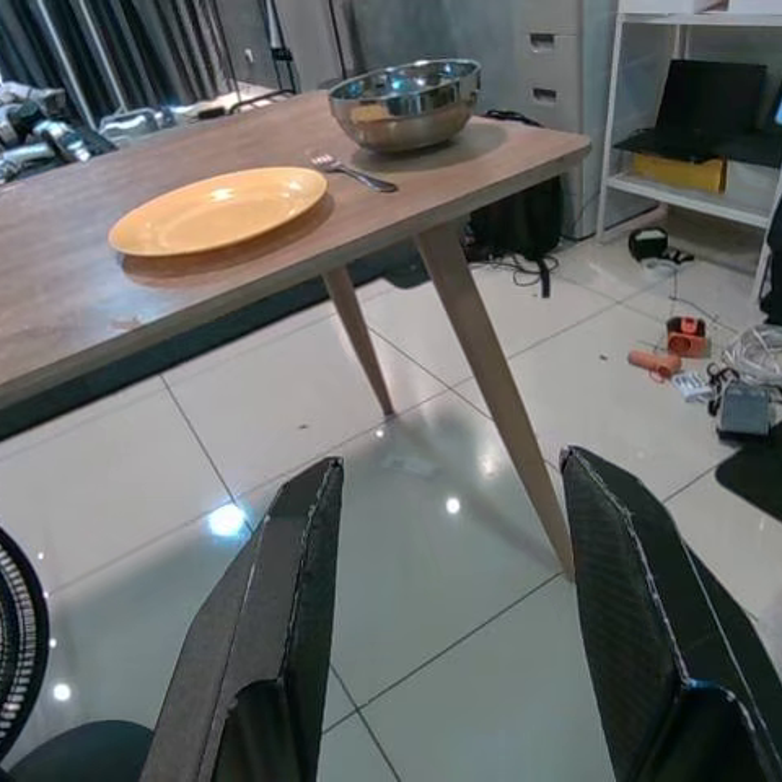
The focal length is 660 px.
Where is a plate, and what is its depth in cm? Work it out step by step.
Location: (225, 210)
Edges: (109, 242), (326, 183)
Apparent size = sqrt((326 - 109)^2 + (242 - 183)^2) = 225 px
Physical size: about 20.3 cm
Depth = focal length * physical size / apparent size = 660 * 20.3 / 225 = 59.5 cm
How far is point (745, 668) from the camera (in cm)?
6.8
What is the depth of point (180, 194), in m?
0.68
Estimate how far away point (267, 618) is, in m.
0.07
